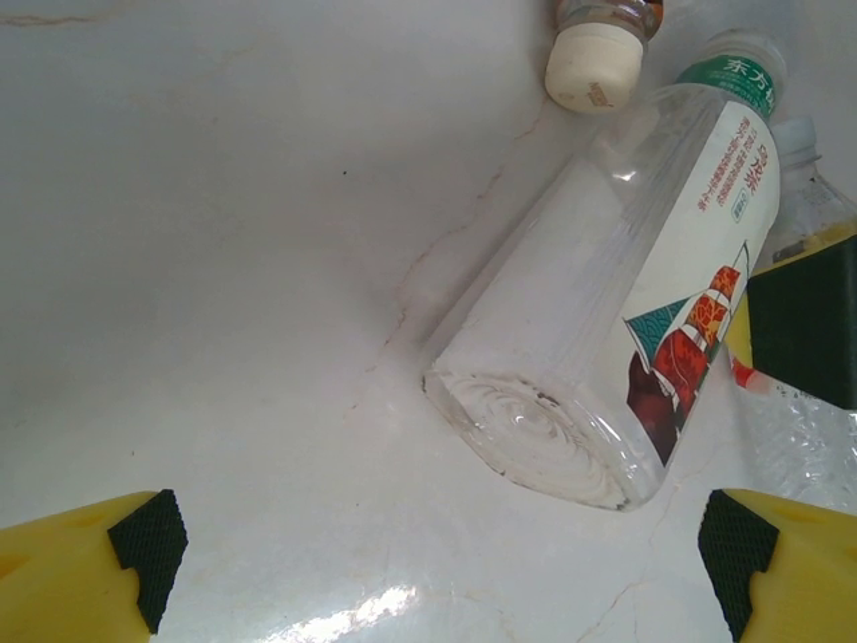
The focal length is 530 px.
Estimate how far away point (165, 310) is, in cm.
12.8
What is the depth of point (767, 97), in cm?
19.4
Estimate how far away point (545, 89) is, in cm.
19.9
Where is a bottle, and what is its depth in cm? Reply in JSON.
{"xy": [605, 34], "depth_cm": 17.6}
